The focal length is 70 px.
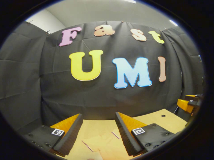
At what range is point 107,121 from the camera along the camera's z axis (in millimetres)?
603

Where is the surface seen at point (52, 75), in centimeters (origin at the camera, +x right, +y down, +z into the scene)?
(-66.2, -6.2, 68.6)

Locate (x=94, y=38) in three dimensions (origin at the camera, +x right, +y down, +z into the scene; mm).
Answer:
(-141, -619, 782)

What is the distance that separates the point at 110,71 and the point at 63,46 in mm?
787

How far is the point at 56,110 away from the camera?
629mm

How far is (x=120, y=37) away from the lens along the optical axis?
76.7 cm

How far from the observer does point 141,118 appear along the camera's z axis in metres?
0.595

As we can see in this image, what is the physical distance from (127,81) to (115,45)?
1.639 ft

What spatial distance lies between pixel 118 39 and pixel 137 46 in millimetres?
250

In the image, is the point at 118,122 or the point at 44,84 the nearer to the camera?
the point at 118,122

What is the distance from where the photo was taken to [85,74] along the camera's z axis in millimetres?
691

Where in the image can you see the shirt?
[104, 144]

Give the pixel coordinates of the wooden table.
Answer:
(163, 121)

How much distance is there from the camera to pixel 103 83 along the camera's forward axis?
68.8cm

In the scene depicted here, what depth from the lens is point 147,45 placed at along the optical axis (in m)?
0.762

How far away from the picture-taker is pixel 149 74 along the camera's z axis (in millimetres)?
686

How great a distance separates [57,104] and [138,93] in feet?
3.004

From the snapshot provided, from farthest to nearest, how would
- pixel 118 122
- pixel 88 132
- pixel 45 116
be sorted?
pixel 45 116 > pixel 88 132 > pixel 118 122

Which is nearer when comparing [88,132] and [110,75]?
[88,132]
